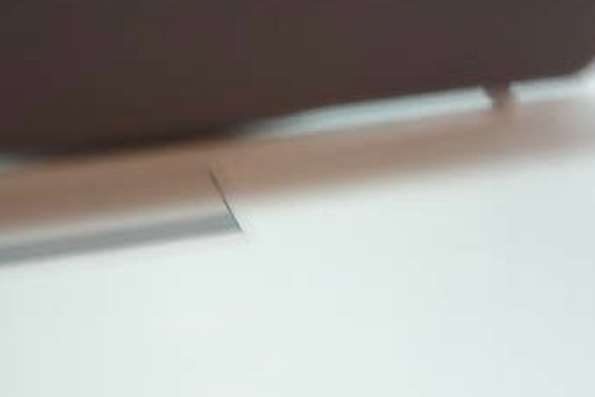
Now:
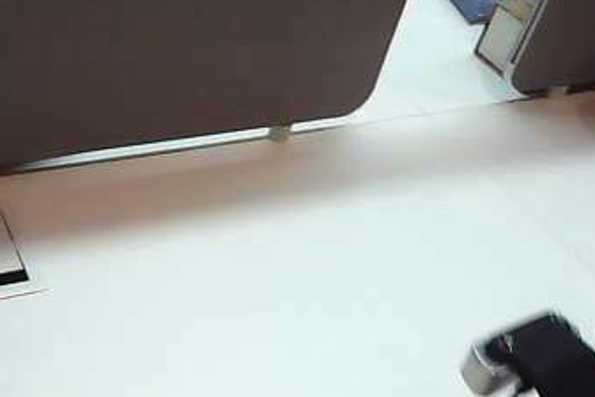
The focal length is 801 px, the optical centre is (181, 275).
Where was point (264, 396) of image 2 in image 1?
[501, 336]
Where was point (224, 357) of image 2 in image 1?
[451, 299]
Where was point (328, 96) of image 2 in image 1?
[556, 54]
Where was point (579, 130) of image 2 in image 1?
out of view
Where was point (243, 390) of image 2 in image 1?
[476, 330]
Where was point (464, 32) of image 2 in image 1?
out of view
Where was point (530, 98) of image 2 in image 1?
out of view
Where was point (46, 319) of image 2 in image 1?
[259, 262]
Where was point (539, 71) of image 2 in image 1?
out of view
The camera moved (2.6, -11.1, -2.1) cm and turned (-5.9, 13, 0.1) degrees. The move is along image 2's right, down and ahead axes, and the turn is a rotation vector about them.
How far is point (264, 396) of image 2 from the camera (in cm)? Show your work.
In image 1: (501, 336)
Lens distortion: small
With the camera's turn undone = (501, 336) rotated by (5.9, -13, -0.1) degrees = (304, 251)
Disparity in y = 251 - 396 = -145 px
Pixels from centre = 251 - 275 = -24 px
Depth = (focal length · move down - pixels from centre · move ahead) / disparity = (801 · (-11.1) - (-24) · (-2.1)) / (-145) = (-8891.1 - 50.4) / (-145) = -8941.5 / (-145) = 61.7 cm
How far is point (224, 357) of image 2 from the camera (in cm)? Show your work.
In image 1: (451, 299)
Lens distortion: small
With the camera's turn undone = (451, 299) rotated by (5.9, -13, -0.1) degrees = (260, 217)
Disparity in y = 217 - 357 = -140 px
Pixels from centre = 217 - 275 = -58 px
Depth = (focal length · move down - pixels from centre · move ahead) / disparity = (801 · (-11.1) - (-58) · (-2.1)) / (-140) = (-8891.1 - 121.8) / (-140) = -9012.9 / (-140) = 64.4 cm
